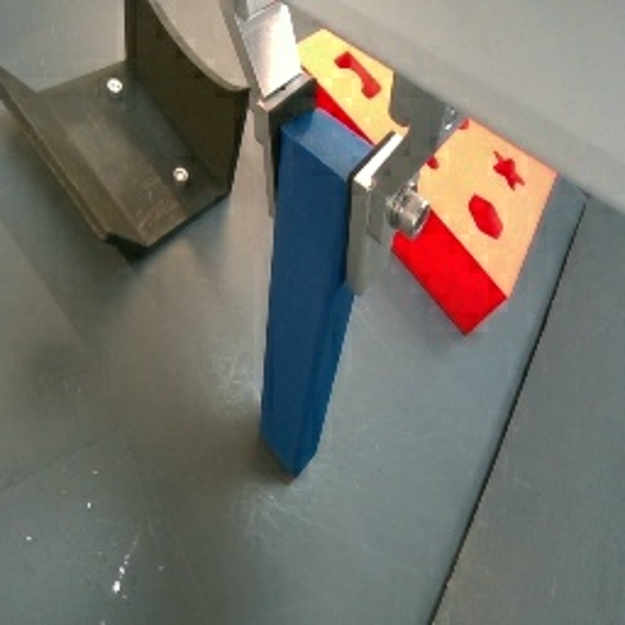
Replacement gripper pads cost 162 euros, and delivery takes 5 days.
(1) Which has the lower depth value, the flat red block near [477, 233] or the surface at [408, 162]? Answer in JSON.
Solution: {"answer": "surface at [408, 162]"}
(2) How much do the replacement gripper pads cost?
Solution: 162 euros
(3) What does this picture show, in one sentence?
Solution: It shows your gripper holding a long blue block over a grey work surface, with a dark curved holder and a red and orange block with cutouts nearby.
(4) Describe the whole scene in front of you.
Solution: Your metal gripper is holding a long blue block above a scuffed grey surface. Behind it is a red block with a pale orange top that has shaped cutouts, including a star. To the left is a dark, curved holder with two screws in it.
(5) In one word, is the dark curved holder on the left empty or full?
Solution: Empty
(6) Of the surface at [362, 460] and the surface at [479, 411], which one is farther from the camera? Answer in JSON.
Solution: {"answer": "surface at [479, 411]"}
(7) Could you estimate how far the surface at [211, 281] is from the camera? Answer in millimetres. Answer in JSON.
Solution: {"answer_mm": 260}
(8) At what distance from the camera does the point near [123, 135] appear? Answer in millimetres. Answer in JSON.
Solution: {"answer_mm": 272}
